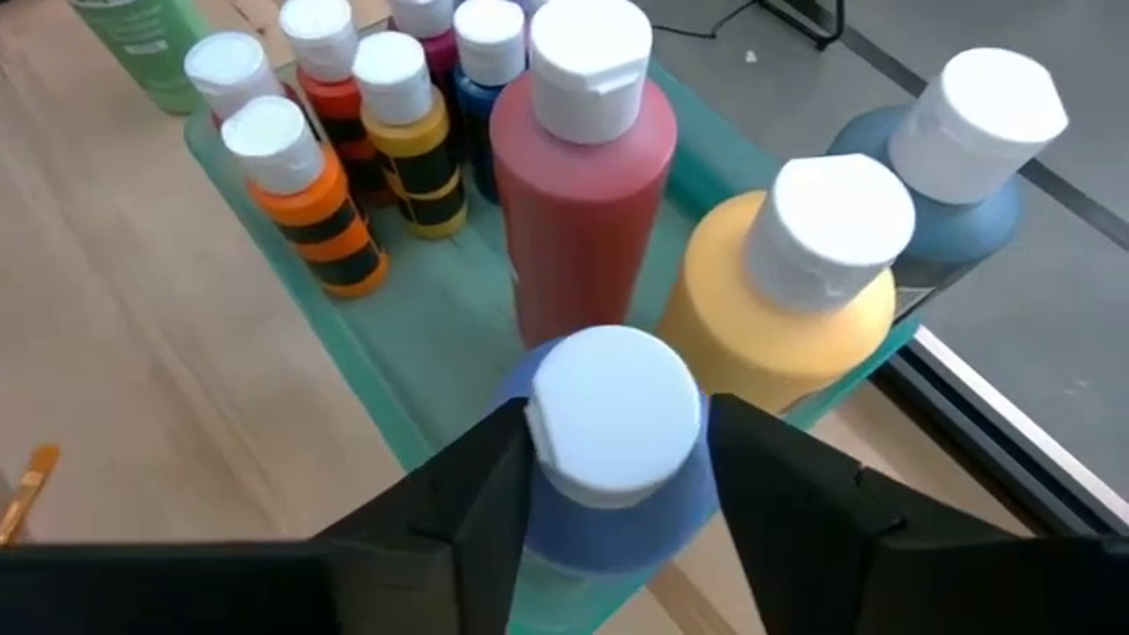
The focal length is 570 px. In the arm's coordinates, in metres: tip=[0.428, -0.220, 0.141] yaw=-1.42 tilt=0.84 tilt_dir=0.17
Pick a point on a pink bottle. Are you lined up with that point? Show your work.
Pink bottle: pixel (583, 120)
Spot straight below the gripper: (632, 414)
Offset right in the picture ≈ -0.009 m
Offset up in the picture ≈ 0.065 m
Picture right, in the arm's axes = (cos(yaw), sin(yaw)) = (cos(-1.42), sin(-1.42)) = (0.150, -0.989)
Picture up, in the arm's axes = (-sin(yaw), cos(yaw)) = (0.989, 0.150)
Move = offset right × picture right + offset up × picture up = -0.009 × (0.150, -0.989) + 0.065 × (0.989, 0.150) = (0.063, 0.019) m
Goal = tip + move = (0.428, -0.220) + (0.063, 0.019) = (0.491, -0.201) m
Distance to move = √(0.063² + 0.019²) = 0.066 m
Lined up (within 0.02 m)? 0.066 ≥ 0.02, so no
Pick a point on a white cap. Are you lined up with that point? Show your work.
White cap: pixel (985, 117)
Spot straight below the gripper: (632, 414)
Offset right in the picture ≈ 0.074 m
Offset up in the picture ≈ 0.057 m
Picture right, in the arm's axes = (cos(yaw), sin(yaw)) = (cos(-1.42), sin(-1.42)) = (0.150, -0.989)
Picture up, in the arm's axes = (-sin(yaw), cos(yaw)) = (0.989, 0.150)
Move = offset right × picture right + offset up × picture up = 0.074 × (0.150, -0.989) + 0.057 × (0.989, 0.150) = (0.067, -0.065) m
Goal = tip + move = (0.428, -0.220) + (0.067, -0.065) = (0.495, -0.285) m
Distance to move = √(0.067² + (-0.065)²) = 0.093 m
Lined up (within 0.02 m)? 0.093 ≥ 0.02, so no
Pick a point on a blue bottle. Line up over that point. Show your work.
Blue bottle: pixel (958, 140)
Spot straight below the gripper: (632, 414)
Offset right in the picture ≈ 0.071 m
Offset up in the picture ≈ 0.056 m
Picture right, in the arm's axes = (cos(yaw), sin(yaw)) = (cos(-1.42), sin(-1.42)) = (0.150, -0.989)
Picture up, in the arm's axes = (-sin(yaw), cos(yaw)) = (0.989, 0.150)
Move = offset right × picture right + offset up × picture up = 0.071 × (0.150, -0.989) + 0.056 × (0.989, 0.150) = (0.066, -0.062) m
Goal = tip + move = (0.428, -0.220) + (0.066, -0.062) = (0.494, -0.282) m
Distance to move = √(0.066² + (-0.062)²) = 0.091 m
Lined up to begin with (within 0.02 m)? 0.091 ≥ 0.02, so no
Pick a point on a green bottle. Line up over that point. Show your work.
Green bottle: pixel (147, 29)
Spot straight below the gripper: (632, 414)
Offset right in the picture ≈ -0.220 m
Offset up in the picture ≈ 0.212 m
Picture right, in the arm's axes = (cos(yaw), sin(yaw)) = (cos(-1.42), sin(-1.42)) = (0.150, -0.989)
Picture up, in the arm's axes = (-sin(yaw), cos(yaw)) = (0.989, 0.150)
Move = offset right × picture right + offset up × picture up = -0.220 × (0.150, -0.989) + 0.212 × (0.989, 0.150) = (0.177, 0.249) m
Goal = tip + move = (0.428, -0.220) + (0.177, 0.249) = (0.605, 0.029) m
Distance to move = √(0.177² + 0.249²) = 0.305 m
Lined up to begin with (within 0.02 m)? 0.305 ≥ 0.02, so no
